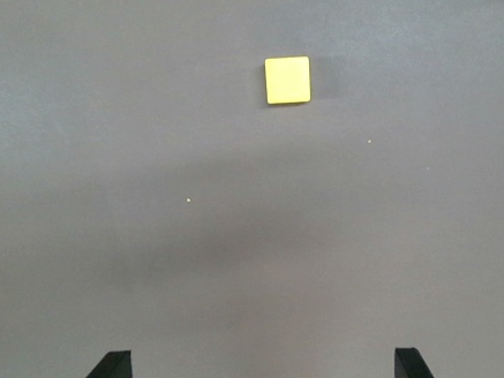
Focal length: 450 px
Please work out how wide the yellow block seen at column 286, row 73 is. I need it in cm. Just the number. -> 4.8
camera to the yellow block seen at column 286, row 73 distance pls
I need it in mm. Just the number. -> 501
